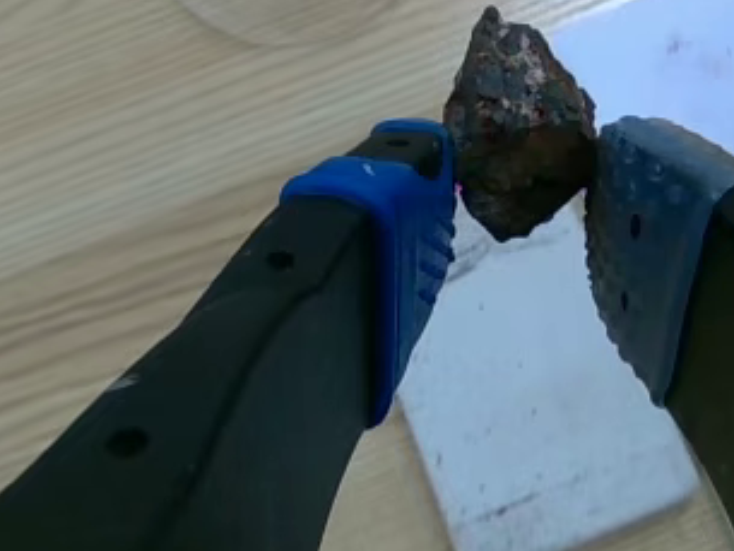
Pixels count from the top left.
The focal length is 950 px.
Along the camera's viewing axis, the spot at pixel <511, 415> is 24.1 cm out.
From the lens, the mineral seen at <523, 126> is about 12.7 cm away.
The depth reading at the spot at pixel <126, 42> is 29.2 cm.
